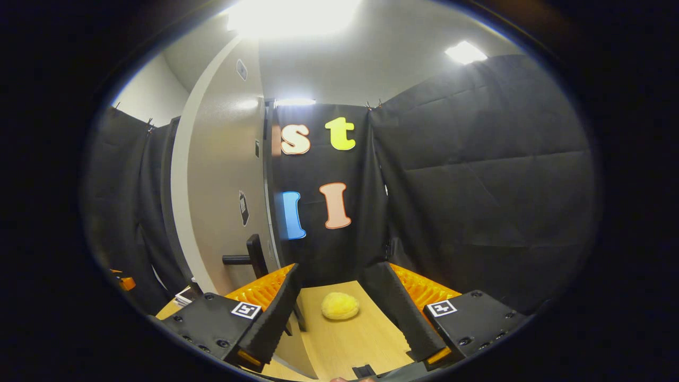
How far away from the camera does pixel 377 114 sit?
110.8cm

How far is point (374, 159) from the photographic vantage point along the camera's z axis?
3.750 ft

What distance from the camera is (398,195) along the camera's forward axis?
0.971m

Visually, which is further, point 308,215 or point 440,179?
point 308,215

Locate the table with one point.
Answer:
[350, 339]

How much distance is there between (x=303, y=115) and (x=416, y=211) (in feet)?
3.321

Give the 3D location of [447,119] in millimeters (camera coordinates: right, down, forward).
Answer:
(506, -405, 608)

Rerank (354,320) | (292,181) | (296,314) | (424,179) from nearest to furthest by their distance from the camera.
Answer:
(296,314) → (354,320) → (424,179) → (292,181)

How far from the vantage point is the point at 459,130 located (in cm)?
56.7

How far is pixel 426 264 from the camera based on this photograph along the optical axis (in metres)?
0.751

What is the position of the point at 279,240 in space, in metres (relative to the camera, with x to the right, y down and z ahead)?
(-0.159, 0.133, 0.410)

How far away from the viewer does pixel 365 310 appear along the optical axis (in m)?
0.633

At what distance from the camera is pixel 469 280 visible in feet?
1.621

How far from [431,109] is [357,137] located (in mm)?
599

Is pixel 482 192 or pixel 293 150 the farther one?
pixel 293 150

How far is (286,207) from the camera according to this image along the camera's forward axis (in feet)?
3.087

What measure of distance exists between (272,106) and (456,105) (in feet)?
2.527

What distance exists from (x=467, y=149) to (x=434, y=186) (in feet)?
0.861
